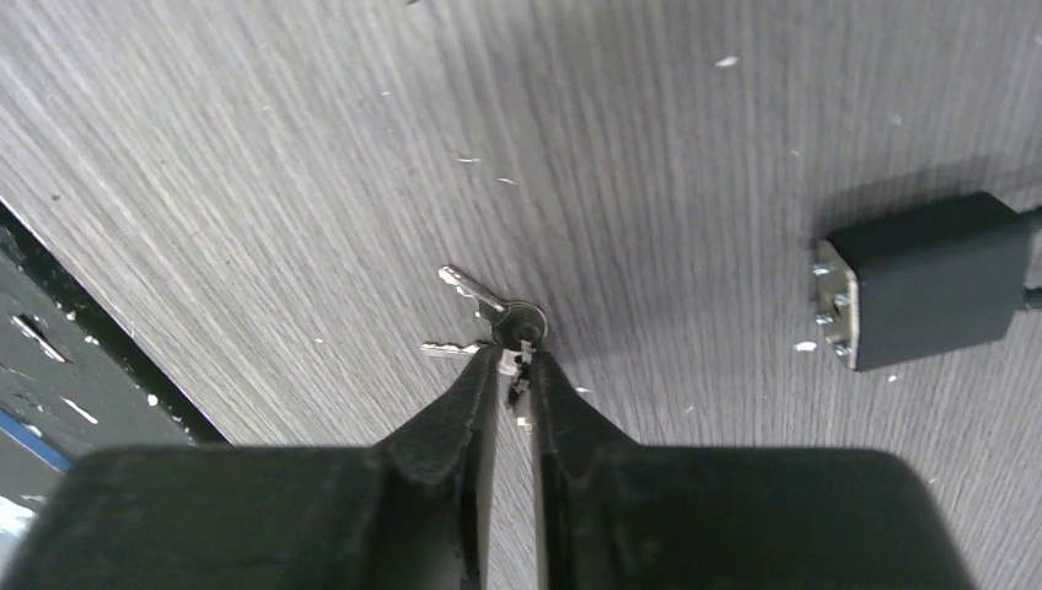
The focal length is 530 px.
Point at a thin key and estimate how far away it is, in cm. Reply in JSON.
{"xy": [472, 289], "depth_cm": 13.9}
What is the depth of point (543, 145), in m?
0.11
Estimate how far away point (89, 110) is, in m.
0.12
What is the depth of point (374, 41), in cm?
10.3
